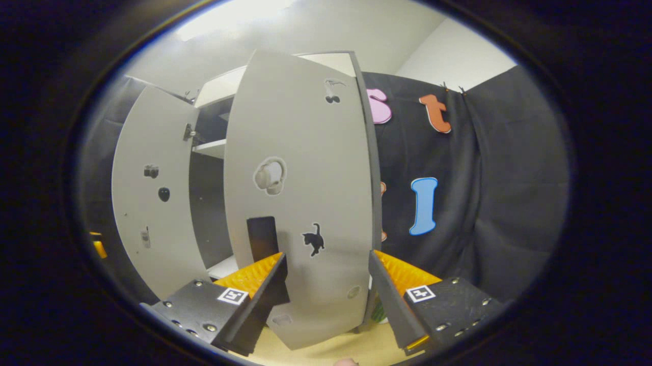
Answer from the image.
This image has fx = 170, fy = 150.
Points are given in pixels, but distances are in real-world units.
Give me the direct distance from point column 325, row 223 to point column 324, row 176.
approx 85 millimeters
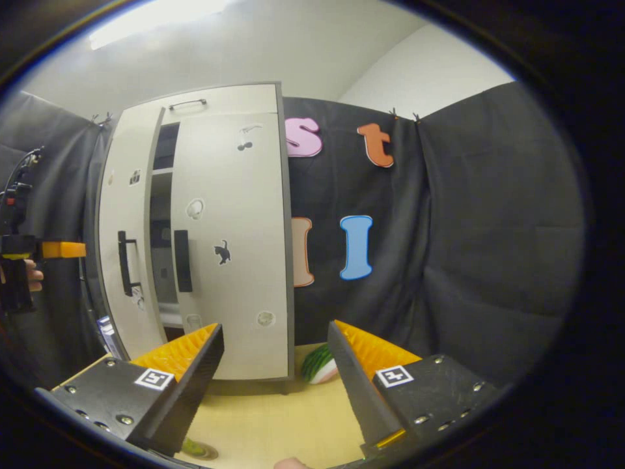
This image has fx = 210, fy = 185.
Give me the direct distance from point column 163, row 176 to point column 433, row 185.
approx 1160 millimeters
